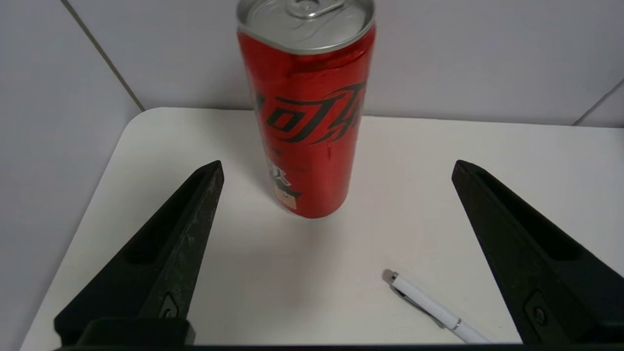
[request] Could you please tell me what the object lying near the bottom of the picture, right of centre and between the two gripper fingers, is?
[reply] A white pen.
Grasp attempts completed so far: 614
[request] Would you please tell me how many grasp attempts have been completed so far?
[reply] So far, 614 grasp attempts have been completed.
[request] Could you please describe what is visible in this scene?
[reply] A tall red can with a silver top stands on a plain white surface, with a white pen lying nearer the camera. Two black gripper fingers reach in from the left and right sides. The area behind the white surface is pale grey with a few dark lines.
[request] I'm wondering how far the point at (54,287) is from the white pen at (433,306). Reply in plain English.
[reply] distance from the white pen at (433,306) to the point at (54,287) is roughly 259 mm
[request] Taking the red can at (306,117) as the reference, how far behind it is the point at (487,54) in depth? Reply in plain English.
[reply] The distance from the camera to the point at (487,54) exceeds that to the red can at (306,117) by 88 mm.
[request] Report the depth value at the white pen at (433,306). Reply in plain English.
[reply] The distance between the lens and the white pen at (433,306) is 200 mm.
